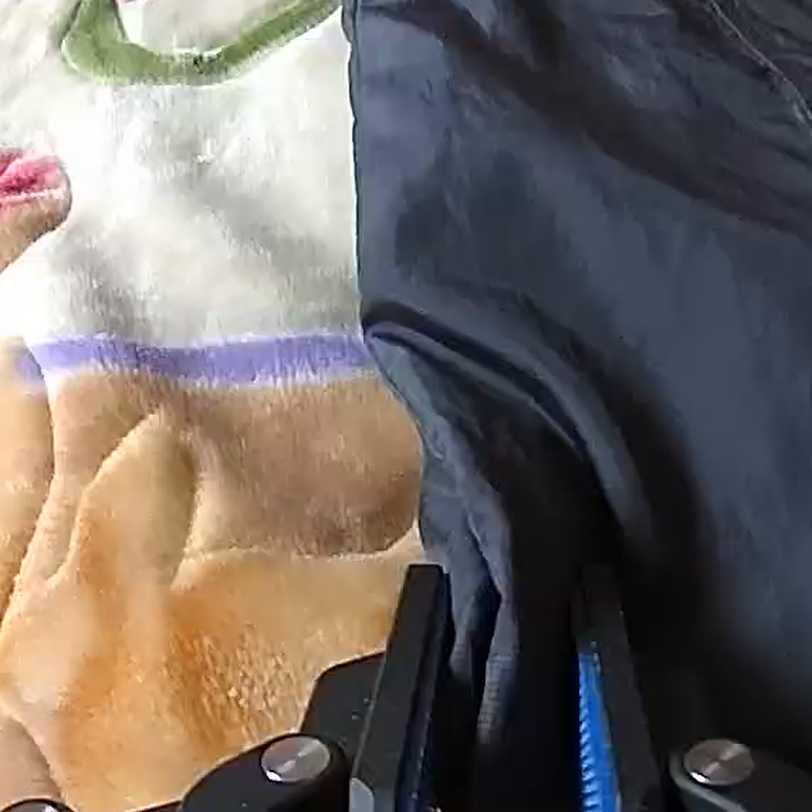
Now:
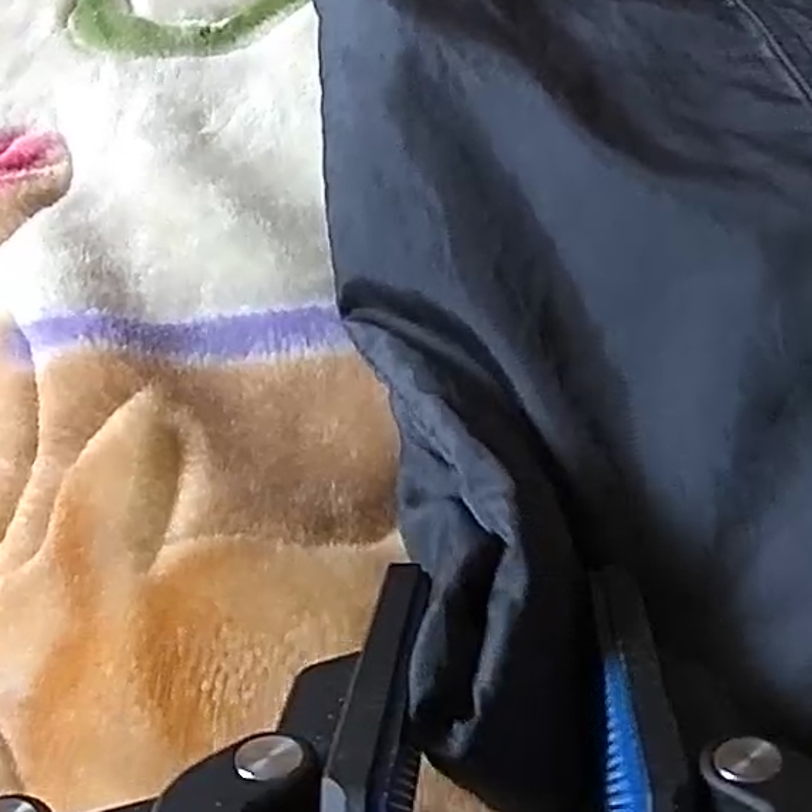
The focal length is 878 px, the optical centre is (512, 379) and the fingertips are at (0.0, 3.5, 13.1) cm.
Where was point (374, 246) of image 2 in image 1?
[405, 272]
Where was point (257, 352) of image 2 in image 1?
[263, 377]
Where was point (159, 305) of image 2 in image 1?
[166, 330]
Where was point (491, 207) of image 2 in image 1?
[525, 241]
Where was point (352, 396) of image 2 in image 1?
[357, 418]
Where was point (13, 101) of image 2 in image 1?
[9, 123]
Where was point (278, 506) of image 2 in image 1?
[291, 520]
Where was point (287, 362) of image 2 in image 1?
[293, 387]
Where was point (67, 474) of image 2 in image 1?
[86, 492]
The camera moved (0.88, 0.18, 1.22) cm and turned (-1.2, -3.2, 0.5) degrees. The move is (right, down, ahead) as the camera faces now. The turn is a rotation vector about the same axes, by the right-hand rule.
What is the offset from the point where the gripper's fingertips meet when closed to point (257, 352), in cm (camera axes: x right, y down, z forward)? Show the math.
Match in image 1: (263, 377)
Lens distortion: small
With the camera's turn undone = (263, 377) rotated by (1.2, 3.2, -0.5) degrees = (315, 361)
Parallax in x = 315 - 257 = 58 px
Pixels from centre = 315 - 512 = -197 px
Depth = (focal length · move right - pixels from centre · move ahead) / parallax = (878 · 0.88 - (-197) · 1.22) / 58 = (772.64 - (-240.34)) / 58 = 1012.98 / 58 = 17.5 cm
Right of the camera ≈ -5.2 cm
Down from the camera ≈ -0.5 cm
From the fingertips = (right, down, depth) - fingertips = (-5.2, -0.5, 17.5) - (0.0, 3.5, 13.1) = (-5.2, -4.0, 4.4) cm
Would closing now pinch that exact spot? no
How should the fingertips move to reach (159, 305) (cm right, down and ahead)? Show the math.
Match in image 1: (166, 330)
Lens distortion: large, but it mostly cancels out here
With the camera's turn undone = (166, 330) rotated by (1.2, 3.2, -0.5) degrees = (221, 315)
Parallax in x = 221 - 159 = 62 px
Pixels from centre = 221 - 512 = -291 px
Depth = (focal length · move right - pixels from centre · move ahead) / parallax = (878 · 0.88 - (-291) · 1.22) / 62 = (772.64 - (-355.02)) / 62 = 1127.66 / 62 = 18.2 cm
Right of the camera ≈ -7.8 cm
Down from the camera ≈ -1.6 cm
From the fingertips = (right, down, depth) - fingertips = (-7.8, -1.6, 18.2) - (0.0, 3.5, 13.1) = (-7.8, -5.1, 5.1) cm
Would closing now pinch that exact spot? no
